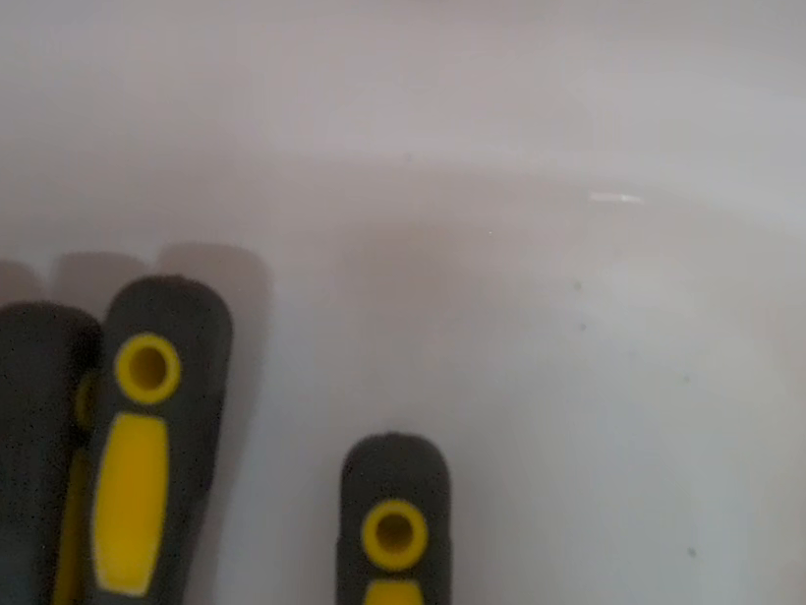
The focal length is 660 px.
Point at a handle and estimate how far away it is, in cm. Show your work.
Position in the image: (170, 324)
Edges: (91, 515), (197, 530)
Size in the image = sqrt((197 - 91)^2 + (530 - 515)^2) = 107 px
True size ≈ 1.4 cm
Depth = focal length * true size / size in the image = 660 * 1.4 / 107 = 8.6 cm
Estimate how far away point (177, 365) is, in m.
0.088
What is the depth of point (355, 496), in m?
0.085
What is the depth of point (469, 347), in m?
0.101
